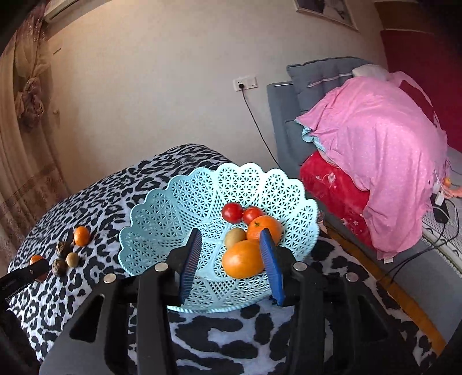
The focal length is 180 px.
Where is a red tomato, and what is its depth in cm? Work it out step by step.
Location: (231, 211)
Endpoints: (221, 211), (242, 214)
Size in pixels = √((242 - 221)² + (214 - 211)²) = 21 px
True size ≈ 2.7 cm
Depth = focal length × true size / size in pixels = 180 × 2.7 / 21 = 23.1 cm
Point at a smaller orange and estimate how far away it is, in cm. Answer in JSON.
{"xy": [80, 233], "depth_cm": 24.2}
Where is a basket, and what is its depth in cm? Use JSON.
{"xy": [193, 201], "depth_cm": 26.5}
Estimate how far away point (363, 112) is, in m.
0.654
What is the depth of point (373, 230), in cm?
61.9
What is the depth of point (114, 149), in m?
1.014
